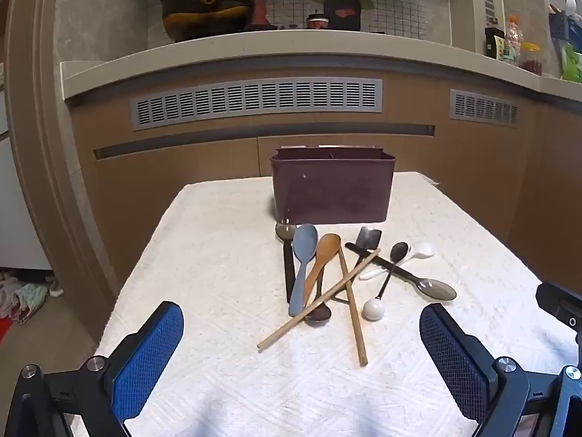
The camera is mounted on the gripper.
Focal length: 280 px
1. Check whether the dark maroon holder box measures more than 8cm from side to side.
Yes
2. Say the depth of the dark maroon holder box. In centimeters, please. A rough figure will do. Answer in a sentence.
I'd estimate 41cm.
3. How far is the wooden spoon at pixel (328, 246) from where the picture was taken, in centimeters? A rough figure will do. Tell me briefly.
About 37cm from the camera.
